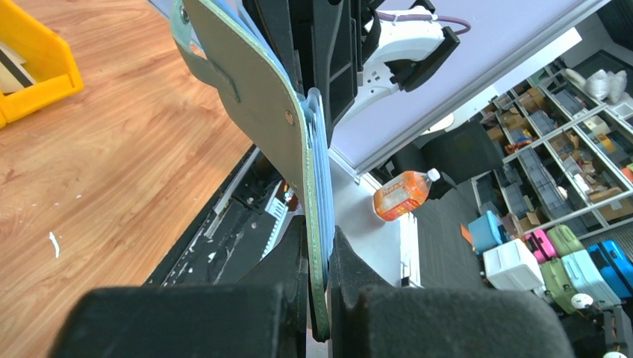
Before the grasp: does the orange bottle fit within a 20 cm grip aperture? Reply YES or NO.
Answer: YES
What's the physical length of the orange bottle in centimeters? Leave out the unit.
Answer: 20.6
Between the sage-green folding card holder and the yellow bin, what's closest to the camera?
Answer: sage-green folding card holder
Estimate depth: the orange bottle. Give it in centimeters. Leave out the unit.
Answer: 88.5
